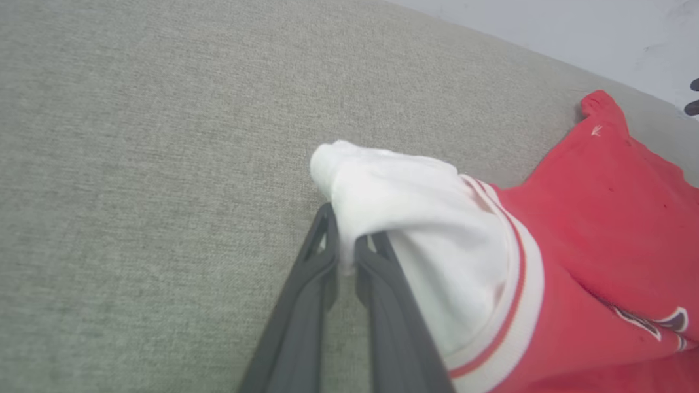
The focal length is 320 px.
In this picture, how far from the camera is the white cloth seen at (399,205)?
9.1 centimetres.
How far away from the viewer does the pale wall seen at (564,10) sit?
54.0 centimetres.
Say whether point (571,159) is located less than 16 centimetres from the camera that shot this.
No.
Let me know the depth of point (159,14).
21.0 centimetres.
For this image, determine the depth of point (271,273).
13.9 centimetres.
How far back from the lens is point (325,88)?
21.0 centimetres.
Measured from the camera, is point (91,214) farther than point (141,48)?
No.
